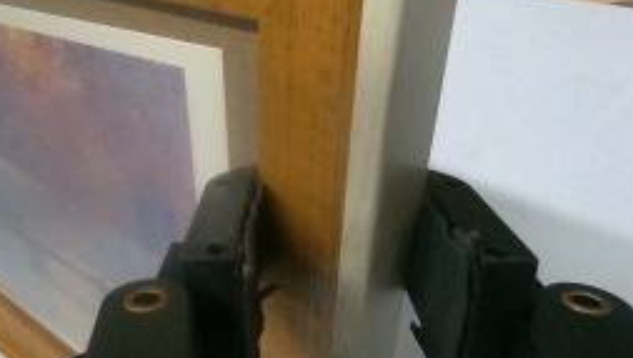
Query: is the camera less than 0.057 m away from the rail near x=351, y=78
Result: No
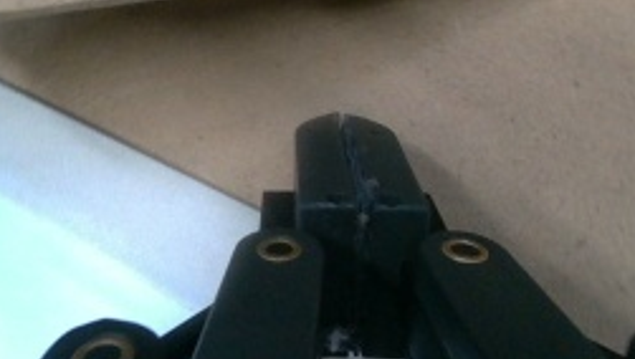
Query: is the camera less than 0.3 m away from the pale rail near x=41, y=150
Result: Yes
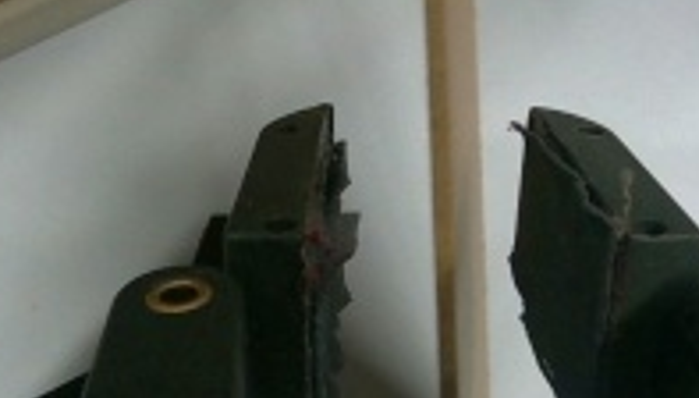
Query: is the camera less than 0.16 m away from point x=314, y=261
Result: Yes
